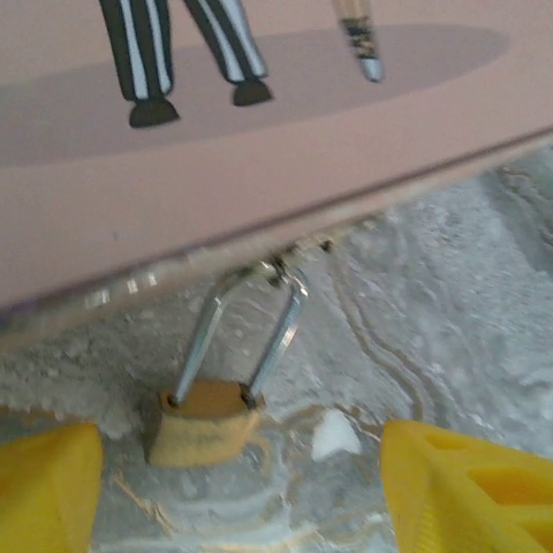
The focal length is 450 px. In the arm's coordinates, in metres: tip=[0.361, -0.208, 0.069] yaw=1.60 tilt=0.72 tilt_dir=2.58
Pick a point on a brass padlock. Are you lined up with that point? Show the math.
Brass padlock: at (201, 421)
Where the gripper would land if lowered straight down: (193, 425)
Gap right in the image ~ 0.001 m
Gap up in the image ~ 0.001 m
Image right, in the arm's axes = (cos(yaw), sin(yaw)) = (cos(1.60), sin(1.60)) = (-0.029, 1.000)
Image up, in the arm's axes = (-sin(yaw), cos(yaw)) = (-1.000, -0.029)
Move = gap right * image right + gap up * image up = 0.001 * (-0.029, 1.000) + 0.001 * (-1.000, -0.029) = (-0.001, 0.001) m
New position = tip + move = (0.361, -0.208) + (-0.001, 0.001) = (0.360, -0.207) m
Length of the move = sqrt((-0.001)**2 + 0.001**2) = 0.001 m
Lined up (within 0.02 m)? 0.001 < 0.02, so yes
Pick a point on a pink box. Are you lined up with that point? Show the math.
Pink box: at (146, 173)
Where the gripper would land if lowered straight down: (193, 425)
Gap right in the image ~ -0.030 m
Gap up in the image ~ 0.042 m
Image right, in the arm's axes = (cos(yaw), sin(yaw)) = (cos(1.60), sin(1.60)) = (-0.029, 1.000)
Image up, in the arm's axes = (-sin(yaw), cos(yaw)) = (-1.000, -0.029)
Move = gap right * image right + gap up * image up = -0.030 * (-0.029, 1.000) + 0.042 * (-1.000, -0.029) = (-0.041, -0.031) m
New position = tip + move = (0.361, -0.208) + (-0.041, -0.031) = (0.320, -0.239) m
Length of the move = sqrt((-0.041)**2 + (-0.031)**2) = 0.051 m
Lined up (within 0.02 m)? 0.051 >= 0.02, so no
